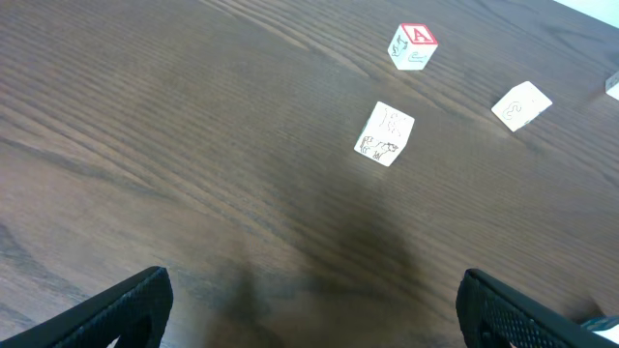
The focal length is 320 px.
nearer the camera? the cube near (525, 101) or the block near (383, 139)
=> The block
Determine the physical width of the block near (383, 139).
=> 0.030 m
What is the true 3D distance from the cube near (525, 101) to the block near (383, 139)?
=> 0.159 m
